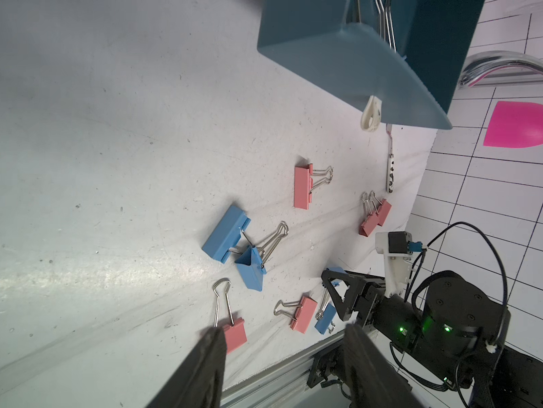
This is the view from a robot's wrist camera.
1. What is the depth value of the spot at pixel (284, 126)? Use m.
Around 0.258 m.
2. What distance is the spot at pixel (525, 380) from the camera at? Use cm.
About 22.7 cm from the camera.
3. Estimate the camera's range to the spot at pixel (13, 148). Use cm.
Maybe 13.0 cm.
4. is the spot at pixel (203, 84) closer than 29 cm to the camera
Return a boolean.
true
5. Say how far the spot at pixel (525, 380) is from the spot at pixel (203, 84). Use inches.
roughly 16.3 in
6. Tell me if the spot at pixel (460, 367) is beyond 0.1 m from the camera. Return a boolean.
true
